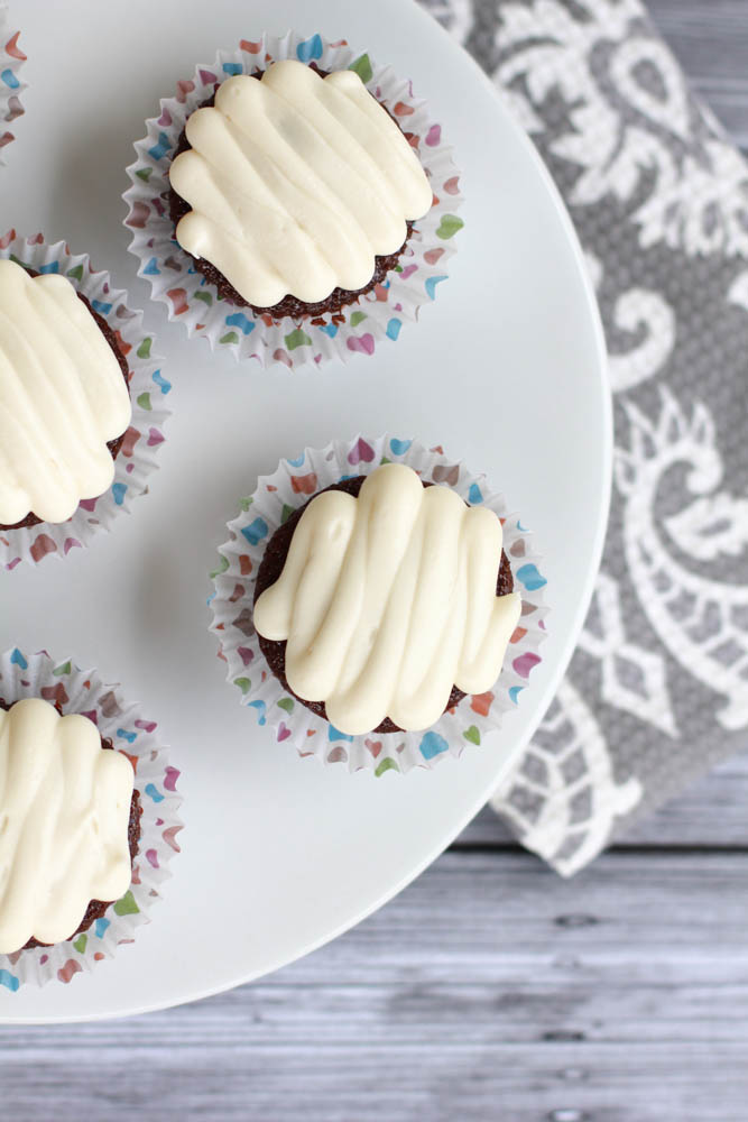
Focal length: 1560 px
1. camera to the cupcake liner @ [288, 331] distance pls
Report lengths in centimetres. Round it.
34 centimetres
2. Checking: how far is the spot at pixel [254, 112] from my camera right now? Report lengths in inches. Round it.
13 inches
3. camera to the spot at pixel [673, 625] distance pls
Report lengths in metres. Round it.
0.42 metres
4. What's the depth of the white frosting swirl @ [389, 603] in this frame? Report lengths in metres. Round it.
0.32 metres
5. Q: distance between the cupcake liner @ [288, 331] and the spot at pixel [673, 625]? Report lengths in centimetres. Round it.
14 centimetres
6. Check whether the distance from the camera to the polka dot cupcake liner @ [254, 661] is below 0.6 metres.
Yes
